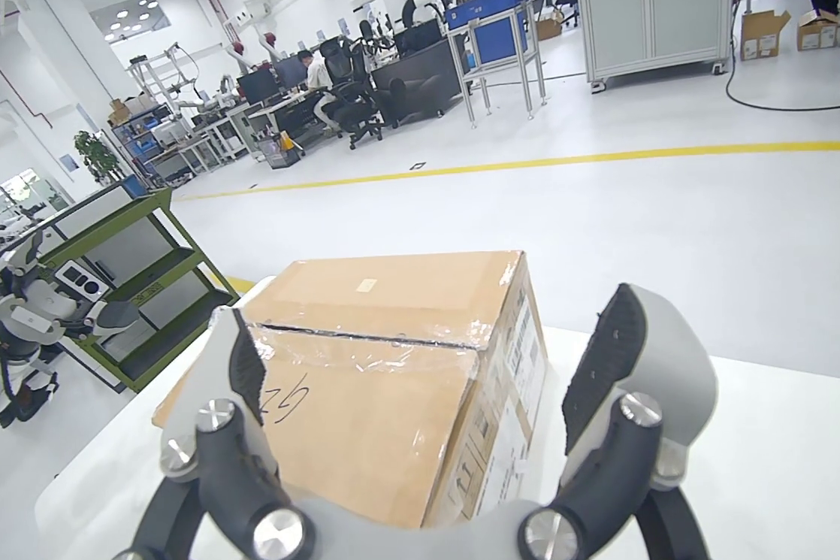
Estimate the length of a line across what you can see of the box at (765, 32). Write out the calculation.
Real span ≈ 26.6 cm
Opposite edges: (764, 56), (766, 11)
Apparent span = √((766 − 764)² + (56 − 11)²) = 45 px
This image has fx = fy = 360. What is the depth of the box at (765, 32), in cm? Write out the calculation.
Depth = focal length × real span / apparent span = 360 × 26.6 / 45 = 212.8 cm
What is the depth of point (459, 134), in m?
2.959
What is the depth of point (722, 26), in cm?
194.5
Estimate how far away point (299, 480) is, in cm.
23.2
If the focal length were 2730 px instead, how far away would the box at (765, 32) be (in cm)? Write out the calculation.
Depth = focal length × real span / apparent span = 2730 × 26.6 / 45 = 1613.7 cm
